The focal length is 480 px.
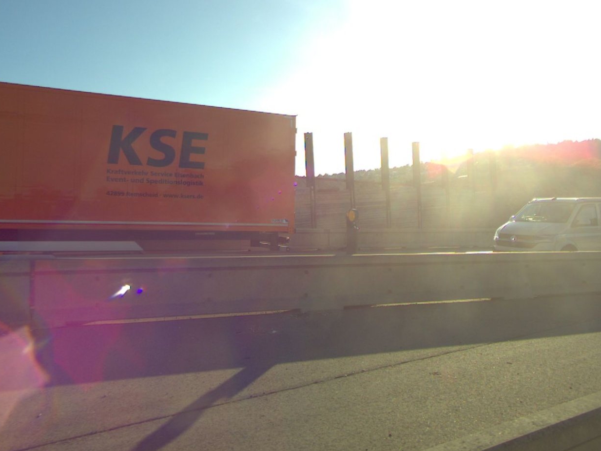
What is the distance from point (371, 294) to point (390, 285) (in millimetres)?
431

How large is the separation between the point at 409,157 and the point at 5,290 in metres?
30.0

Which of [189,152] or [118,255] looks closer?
[118,255]

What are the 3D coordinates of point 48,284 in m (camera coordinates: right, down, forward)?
(-3.13, 0.71, 5.67)

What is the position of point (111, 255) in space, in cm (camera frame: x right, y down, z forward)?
(-249, 38, 611)

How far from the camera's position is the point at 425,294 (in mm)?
8246

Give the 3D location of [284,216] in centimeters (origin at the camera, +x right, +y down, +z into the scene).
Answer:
(-45, -23, 1304)

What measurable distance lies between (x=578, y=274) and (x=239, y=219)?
24.4 feet

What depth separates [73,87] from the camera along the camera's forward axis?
10.4 m

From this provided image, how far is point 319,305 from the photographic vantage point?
733 cm

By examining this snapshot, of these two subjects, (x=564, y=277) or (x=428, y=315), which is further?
(x=564, y=277)

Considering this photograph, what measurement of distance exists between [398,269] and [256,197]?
5528mm

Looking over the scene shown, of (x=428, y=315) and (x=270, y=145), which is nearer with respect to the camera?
(x=428, y=315)

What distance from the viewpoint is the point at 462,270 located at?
870 cm

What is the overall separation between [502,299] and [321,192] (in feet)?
19.9

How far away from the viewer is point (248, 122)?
1249 centimetres

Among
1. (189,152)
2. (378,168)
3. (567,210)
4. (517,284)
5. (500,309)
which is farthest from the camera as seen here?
(378,168)

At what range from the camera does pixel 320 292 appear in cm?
748

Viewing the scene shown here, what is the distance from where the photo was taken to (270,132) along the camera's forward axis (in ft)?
42.1

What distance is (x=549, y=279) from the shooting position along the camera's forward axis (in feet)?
31.8

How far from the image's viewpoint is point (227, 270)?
22.2 ft

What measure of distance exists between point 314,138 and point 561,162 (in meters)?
38.3

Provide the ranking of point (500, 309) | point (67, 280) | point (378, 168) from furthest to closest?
point (378, 168) > point (500, 309) > point (67, 280)
